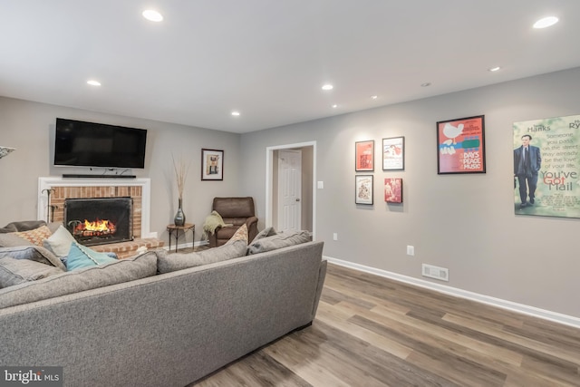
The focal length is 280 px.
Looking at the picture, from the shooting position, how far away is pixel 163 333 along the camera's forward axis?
4.98ft

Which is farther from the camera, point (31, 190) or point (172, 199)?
point (172, 199)

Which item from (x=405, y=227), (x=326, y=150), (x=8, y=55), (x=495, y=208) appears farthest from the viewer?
(x=326, y=150)

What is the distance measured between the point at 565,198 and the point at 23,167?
6400mm

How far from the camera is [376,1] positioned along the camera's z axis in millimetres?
1682

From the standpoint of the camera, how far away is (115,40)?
2.17 m

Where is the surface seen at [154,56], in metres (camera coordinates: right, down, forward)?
(-1.19, -1.20, 2.44)

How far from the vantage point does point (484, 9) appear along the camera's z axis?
1.75 metres

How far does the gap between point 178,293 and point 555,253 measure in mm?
3387

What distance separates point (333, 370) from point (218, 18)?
8.29 feet

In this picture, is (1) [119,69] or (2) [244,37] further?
(1) [119,69]

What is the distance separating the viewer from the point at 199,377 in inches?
69.0

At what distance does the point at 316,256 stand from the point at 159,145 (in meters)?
3.99

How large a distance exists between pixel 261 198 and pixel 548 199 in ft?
14.3

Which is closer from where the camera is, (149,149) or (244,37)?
(244,37)

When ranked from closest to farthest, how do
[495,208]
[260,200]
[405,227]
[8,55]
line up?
[8,55]
[495,208]
[405,227]
[260,200]

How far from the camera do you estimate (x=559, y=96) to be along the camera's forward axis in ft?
8.71

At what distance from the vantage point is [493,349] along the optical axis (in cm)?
220

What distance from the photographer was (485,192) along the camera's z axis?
121 inches

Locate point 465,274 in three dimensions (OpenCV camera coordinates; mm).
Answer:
(2029, 933, 3215)

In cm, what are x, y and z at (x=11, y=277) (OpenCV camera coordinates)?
(-130, 39, 129)

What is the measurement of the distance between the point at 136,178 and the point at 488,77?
514cm

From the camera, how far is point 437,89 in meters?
3.19
